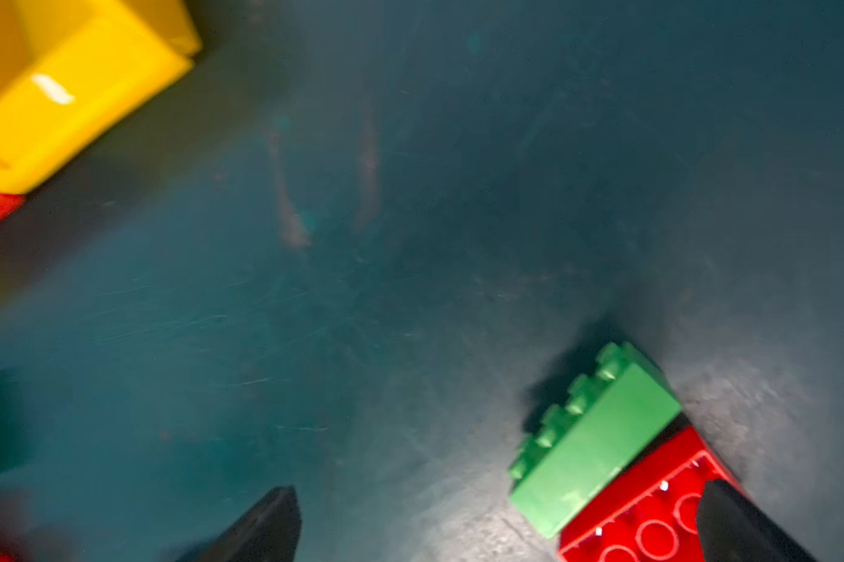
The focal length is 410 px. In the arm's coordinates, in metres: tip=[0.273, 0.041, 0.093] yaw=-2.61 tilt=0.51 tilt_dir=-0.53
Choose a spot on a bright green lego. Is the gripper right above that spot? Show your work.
Bright green lego: at (587, 440)
Going straight down, the gripper lands at: (527, 401)
Offset right in the image ≈ 0.024 m
Offset up in the image ≈ 0.000 m
Image right, in the arm's axes = (cos(yaw), sin(yaw)) = (cos(-2.61), sin(-2.61)) = (-0.862, -0.507)
Image up, in the arm's axes = (-sin(yaw), cos(yaw)) = (0.507, -0.862)
Move = offset right × image right + offset up × image up = 0.024 × (-0.862, -0.507) + 0.000 × (0.507, -0.862) = (-0.021, -0.012) m
Target = tip + move = (0.273, 0.041) + (-0.021, -0.012) = (0.252, 0.029) m
Distance to move = √((-0.021)² + (-0.012)²) = 0.024 m
Lined up (within 0.02 m)? 0.024 ≥ 0.02, so no
